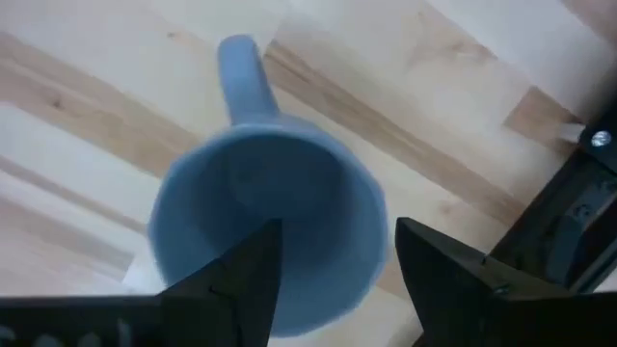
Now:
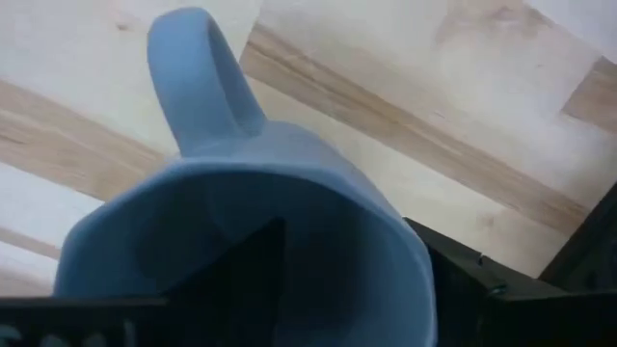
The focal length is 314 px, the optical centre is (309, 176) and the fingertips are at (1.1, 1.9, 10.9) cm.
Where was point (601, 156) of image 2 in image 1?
[535, 163]
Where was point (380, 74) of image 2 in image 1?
[364, 85]
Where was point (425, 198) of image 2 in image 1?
[396, 186]
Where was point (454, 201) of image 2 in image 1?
[419, 191]
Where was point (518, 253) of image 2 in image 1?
[469, 238]
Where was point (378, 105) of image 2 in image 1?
[361, 109]
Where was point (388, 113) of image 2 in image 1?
[369, 116]
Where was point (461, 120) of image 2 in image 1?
[425, 125]
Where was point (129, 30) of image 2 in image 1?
[177, 37]
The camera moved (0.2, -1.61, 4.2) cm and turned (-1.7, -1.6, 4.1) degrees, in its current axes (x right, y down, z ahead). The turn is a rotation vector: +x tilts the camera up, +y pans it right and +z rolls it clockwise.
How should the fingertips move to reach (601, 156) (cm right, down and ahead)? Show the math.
In image 1: (535, 163)
Lens distortion: small
Corrected for the turn = (535, 163) rotated by (1.7, 1.6, -4.1) degrees = (547, 136)
Parallax in x = 547 − 601 = -54 px
Pixels from centre = 547 − 309 = 238 px
Depth = (focal length × move right − pixels from centre × move ahead) / parallax = (314 × 0.2 − 238 × 4.2) / (-54) = (62.8 − 999.6) / (-54) = -936.8 / (-54) = 17.3 cm
Right of the camera ≈ 16.3 cm
Down from the camera ≈ -1.1 cm
Offset = (right, down, depth) − fingertips = (16.3, -1.1, 17.3) − (1.1, 1.9, 10.9) = (15.2, -3.0, 6.4) cm
Is that point where the fingertips would close? no
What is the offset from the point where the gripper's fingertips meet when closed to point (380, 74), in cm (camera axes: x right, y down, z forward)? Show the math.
In image 1: (364, 85)
Lens distortion: small
Corrected for the turn = (364, 85) rotated by (1.7, 1.6, -4.1) degrees = (367, 70)
Parallax in x = 367 − 380 = -13 px
Pixels from centre = 367 − 309 = 58 px
Depth = (focal length × move right − pixels from centre × move ahead) / parallax = (314 × 0.2 − 58 × 4.2) / (-13) = (62.8 − 243.6) / (-13) = -180.8 / (-13) = 13.9 cm
Right of the camera = (x − centre x) × depth / focal length = (380 − 309) × 13.9 / 314 = 3.1 cm
Down from the camera = (y − centre y) × depth / focal length = (74 − 176) × 13.9 / 314 = -4.5 cm
Offset = (right, down, depth) − fingertips = (3.1, -4.5, 13.9) − (1.1, 1.9, 10.9) = (2.0, -6.4, 3.0) cm
Is that point where the fingertips would close? no
